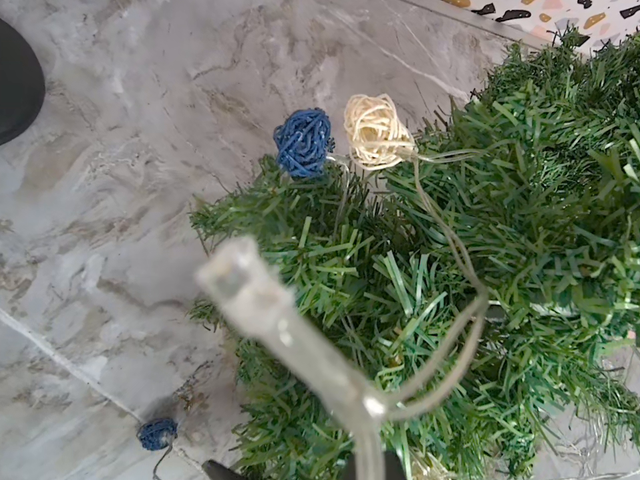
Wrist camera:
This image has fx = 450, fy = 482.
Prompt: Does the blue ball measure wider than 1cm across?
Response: Yes

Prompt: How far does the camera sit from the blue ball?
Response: 19.5cm

